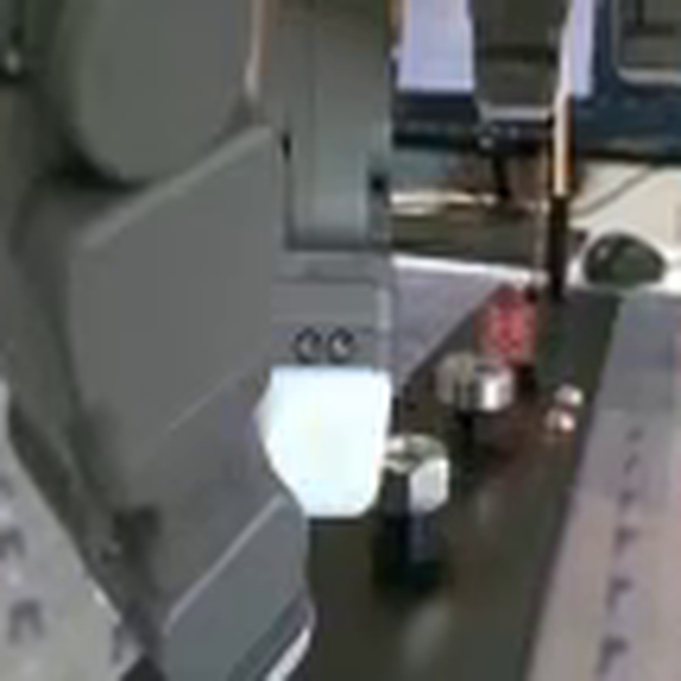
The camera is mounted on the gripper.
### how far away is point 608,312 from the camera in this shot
Point 608,312 sits about 41.6 centimetres away.

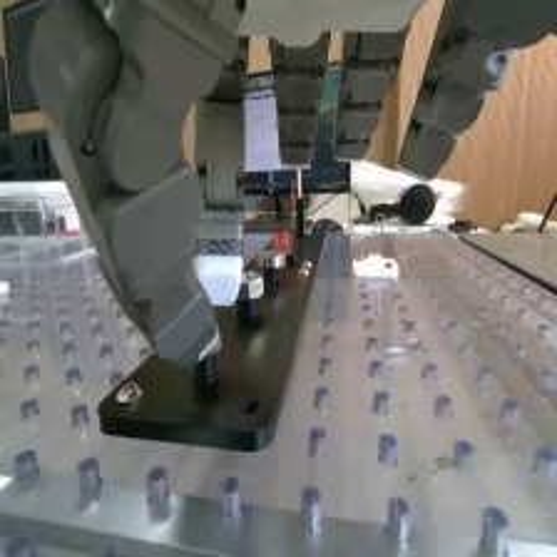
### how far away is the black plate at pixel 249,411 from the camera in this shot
The black plate at pixel 249,411 sits about 13.2 centimetres away.

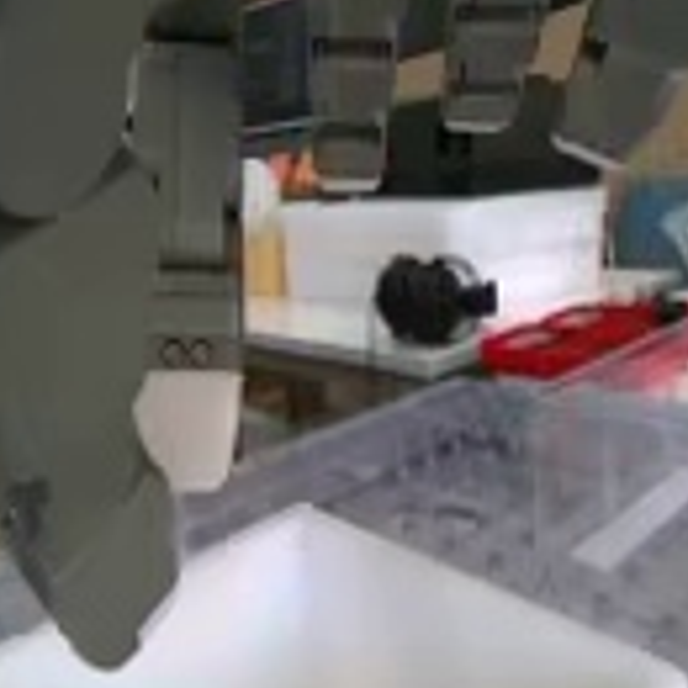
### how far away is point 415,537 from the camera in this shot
Point 415,537 sits about 33.9 centimetres away.

